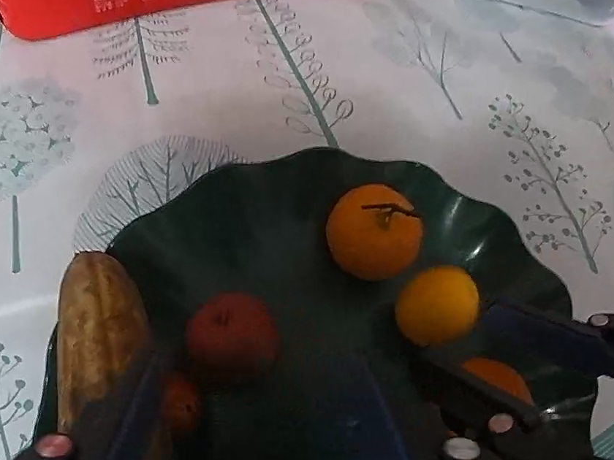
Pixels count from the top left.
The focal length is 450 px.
the location of the green plate at (254, 212) relative to the long brown fruit at (101, 337), in camera left/right, up/down, forward/back: 5 centimeters to the right, 4 centimeters up and 6 centimeters forward
The long brown fruit at (101, 337) lies, in relation to the red fruit at (230, 337), on the left side of it in the image.
Along the image's vertical axis, the red fruit at (230, 337) is displaced from the green plate at (254, 212) in this direction: down.
